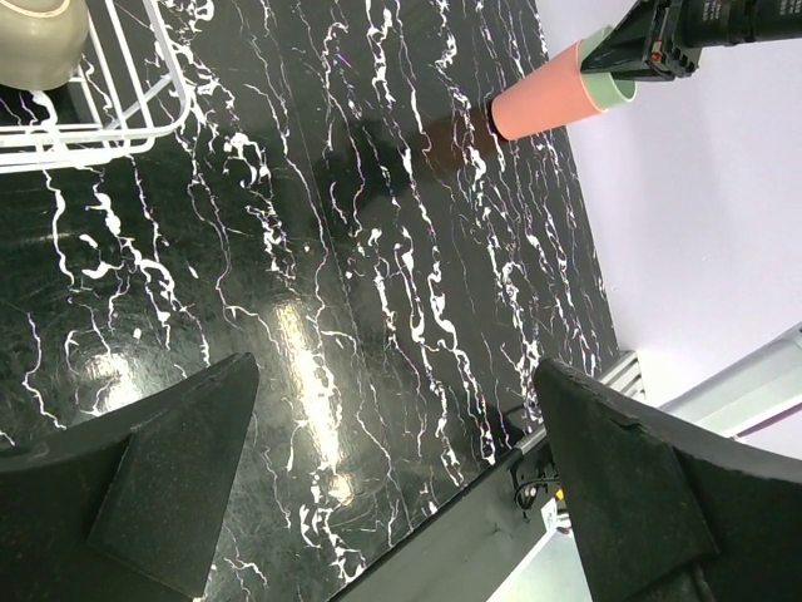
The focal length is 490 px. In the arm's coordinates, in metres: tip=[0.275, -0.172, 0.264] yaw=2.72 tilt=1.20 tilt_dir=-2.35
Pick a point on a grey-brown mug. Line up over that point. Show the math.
Grey-brown mug: at (38, 30)
Where the gripper would land: (152, 384)
Offset right in the image ≈ -0.094 m
Offset up in the image ≈ 0.176 m
Image right, in the arm's axes = (cos(yaw), sin(yaw)) = (cos(2.72), sin(2.72)) = (-0.912, 0.409)
Image up, in the arm's axes = (-sin(yaw), cos(yaw)) = (-0.409, -0.912)
Move = offset right × image right + offset up × image up = -0.094 × (-0.912, 0.409) + 0.176 × (-0.409, -0.912) = (0.014, -0.199) m
New position = tip + move = (0.275, -0.172) + (0.014, -0.199) = (0.289, -0.371) m
Length of the move = √(0.014² + (-0.199)²) = 0.199 m
Lined up before moving (within 0.02 m)? 0.199 ≥ 0.02, so no
